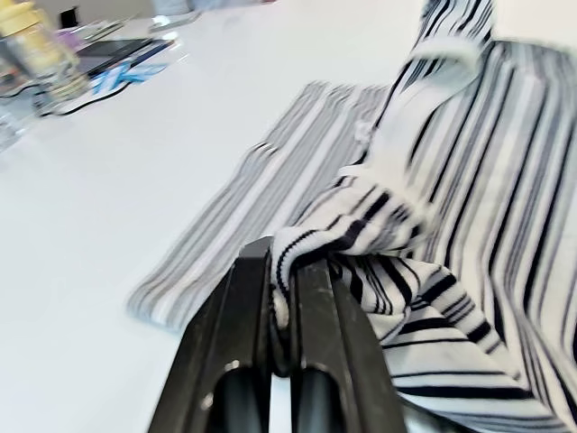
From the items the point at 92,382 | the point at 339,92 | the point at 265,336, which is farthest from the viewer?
the point at 339,92

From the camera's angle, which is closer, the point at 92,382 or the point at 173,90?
the point at 92,382

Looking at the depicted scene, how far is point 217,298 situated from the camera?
64 millimetres

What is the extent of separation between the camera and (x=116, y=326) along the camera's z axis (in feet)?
0.663

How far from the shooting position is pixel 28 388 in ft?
0.609

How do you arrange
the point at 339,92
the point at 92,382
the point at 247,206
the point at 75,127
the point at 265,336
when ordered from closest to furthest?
1. the point at 265,336
2. the point at 92,382
3. the point at 247,206
4. the point at 339,92
5. the point at 75,127

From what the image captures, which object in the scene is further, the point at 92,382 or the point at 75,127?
the point at 75,127

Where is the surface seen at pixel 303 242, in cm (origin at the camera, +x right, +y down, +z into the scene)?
(0.3, 0.3, 7.2)

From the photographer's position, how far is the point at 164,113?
1.429 ft

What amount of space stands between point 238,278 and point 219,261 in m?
0.156

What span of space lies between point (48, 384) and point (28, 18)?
0.655 meters

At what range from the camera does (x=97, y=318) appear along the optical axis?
0.210 m

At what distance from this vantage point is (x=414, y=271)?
0.101 m

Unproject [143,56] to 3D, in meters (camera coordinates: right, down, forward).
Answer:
(-0.361, -0.432, 0.670)

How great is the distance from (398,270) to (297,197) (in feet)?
0.541

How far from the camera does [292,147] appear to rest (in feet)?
0.990

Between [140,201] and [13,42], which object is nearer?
[140,201]

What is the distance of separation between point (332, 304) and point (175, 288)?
0.593 ft

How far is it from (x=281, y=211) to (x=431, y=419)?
17.5 cm

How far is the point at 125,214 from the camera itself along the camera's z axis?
0.286 m

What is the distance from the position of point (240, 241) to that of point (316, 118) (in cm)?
19.4

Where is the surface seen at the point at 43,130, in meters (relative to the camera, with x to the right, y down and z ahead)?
(-0.459, -0.189, 0.503)

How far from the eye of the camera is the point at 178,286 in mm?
211
